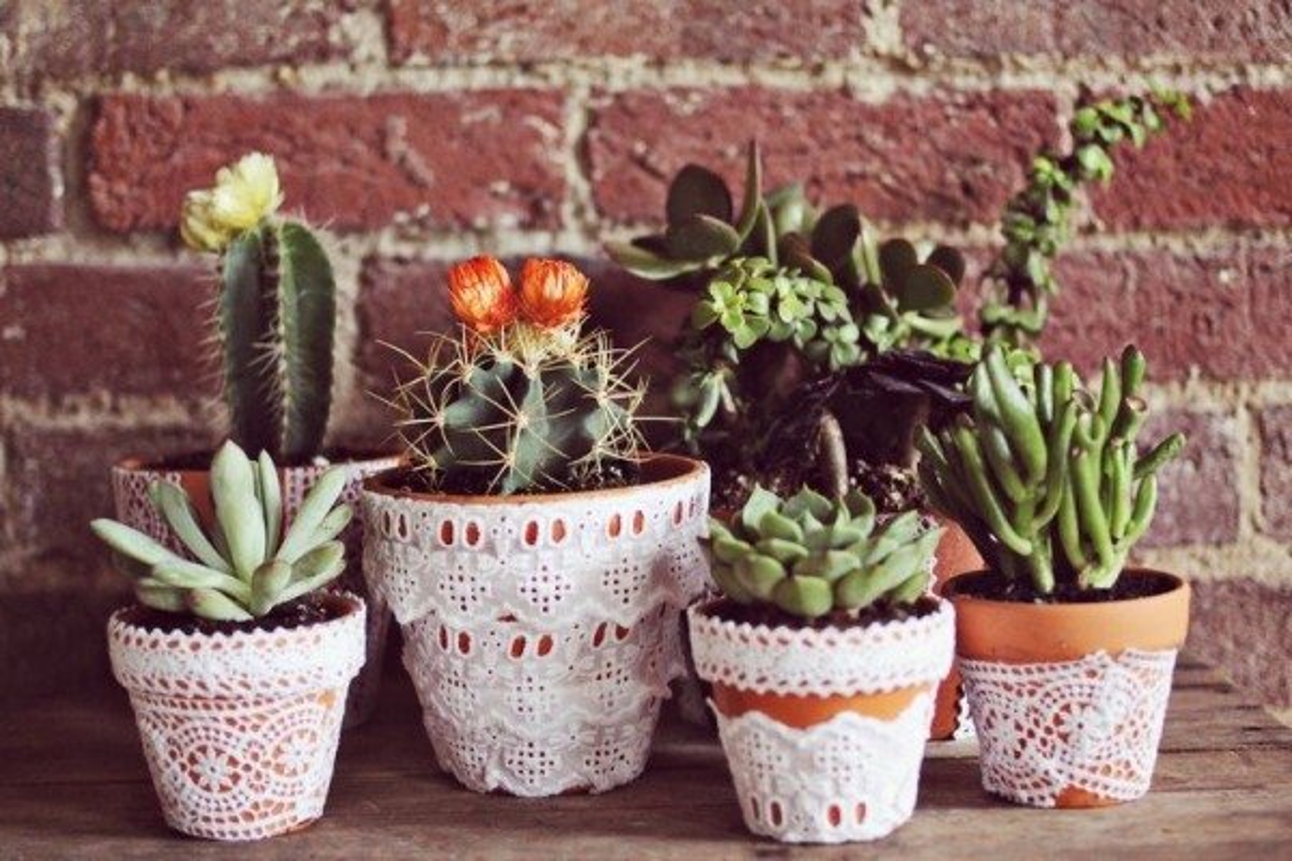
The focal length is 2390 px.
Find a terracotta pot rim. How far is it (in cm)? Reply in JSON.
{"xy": [666, 461], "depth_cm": 88.4}
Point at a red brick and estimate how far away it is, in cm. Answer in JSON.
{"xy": [339, 156], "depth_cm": 101.8}
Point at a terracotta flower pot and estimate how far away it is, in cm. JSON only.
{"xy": [541, 623], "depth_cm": 82.7}
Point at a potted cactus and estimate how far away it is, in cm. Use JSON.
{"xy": [268, 373], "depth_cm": 93.5}
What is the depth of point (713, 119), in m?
1.022
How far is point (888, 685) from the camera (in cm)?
78.2
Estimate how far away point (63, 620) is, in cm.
103.4
